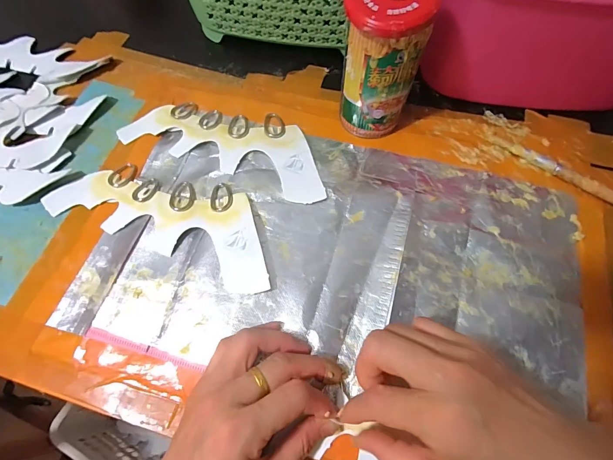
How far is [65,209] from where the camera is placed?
294mm

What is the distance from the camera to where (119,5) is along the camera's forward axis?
0.494 m

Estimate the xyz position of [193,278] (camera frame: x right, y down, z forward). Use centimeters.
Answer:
(-9.3, 4.0, 26.9)

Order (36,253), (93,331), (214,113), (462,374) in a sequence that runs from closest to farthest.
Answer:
(462,374), (93,331), (36,253), (214,113)

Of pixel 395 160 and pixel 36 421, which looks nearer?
pixel 395 160

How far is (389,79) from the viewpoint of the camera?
268 mm

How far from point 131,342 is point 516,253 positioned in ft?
1.043

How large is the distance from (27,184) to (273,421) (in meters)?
0.301

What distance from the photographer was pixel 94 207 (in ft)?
0.969

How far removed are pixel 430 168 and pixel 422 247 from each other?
8.3 cm

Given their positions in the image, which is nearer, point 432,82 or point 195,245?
point 195,245

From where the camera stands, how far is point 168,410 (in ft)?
0.756

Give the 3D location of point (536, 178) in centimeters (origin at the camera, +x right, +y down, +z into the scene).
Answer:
(21.7, -4.9, 30.9)

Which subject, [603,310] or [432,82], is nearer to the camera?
[603,310]

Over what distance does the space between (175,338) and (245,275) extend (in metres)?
0.070

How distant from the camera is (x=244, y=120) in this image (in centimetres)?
33.7

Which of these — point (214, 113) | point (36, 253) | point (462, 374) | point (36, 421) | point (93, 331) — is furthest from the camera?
point (36, 421)

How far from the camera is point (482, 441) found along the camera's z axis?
6.00 inches

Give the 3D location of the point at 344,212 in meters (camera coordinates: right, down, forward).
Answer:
(0.034, -0.016, 0.296)

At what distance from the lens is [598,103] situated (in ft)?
1.037

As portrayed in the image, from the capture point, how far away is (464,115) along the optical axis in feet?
1.135

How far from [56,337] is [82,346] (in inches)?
0.89

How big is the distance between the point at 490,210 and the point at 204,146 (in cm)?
27.7
